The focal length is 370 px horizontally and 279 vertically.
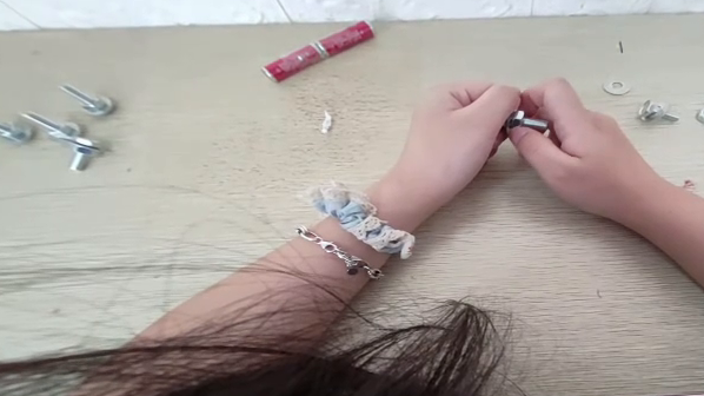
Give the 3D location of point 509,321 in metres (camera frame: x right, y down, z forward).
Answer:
(0.091, 0.097, 0.206)

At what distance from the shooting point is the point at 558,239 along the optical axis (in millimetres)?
226

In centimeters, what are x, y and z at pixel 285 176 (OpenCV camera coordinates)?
(-4.3, -1.7, 32.1)

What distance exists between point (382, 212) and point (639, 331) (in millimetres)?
186

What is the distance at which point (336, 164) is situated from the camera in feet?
1.031

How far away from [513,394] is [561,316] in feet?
0.229

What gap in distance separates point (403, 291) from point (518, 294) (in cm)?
7.7

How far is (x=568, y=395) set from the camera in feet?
0.554

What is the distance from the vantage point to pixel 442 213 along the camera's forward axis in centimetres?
26.6

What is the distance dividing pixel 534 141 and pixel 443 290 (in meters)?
0.134

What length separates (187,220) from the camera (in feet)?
1.064

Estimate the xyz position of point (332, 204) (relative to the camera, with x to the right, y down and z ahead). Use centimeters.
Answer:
(-0.9, 0.5, 21.6)

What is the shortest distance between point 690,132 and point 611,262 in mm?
153

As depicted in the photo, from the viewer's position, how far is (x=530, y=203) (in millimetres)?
249

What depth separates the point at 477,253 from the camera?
240 millimetres

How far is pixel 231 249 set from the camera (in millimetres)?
299

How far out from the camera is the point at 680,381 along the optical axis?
150mm
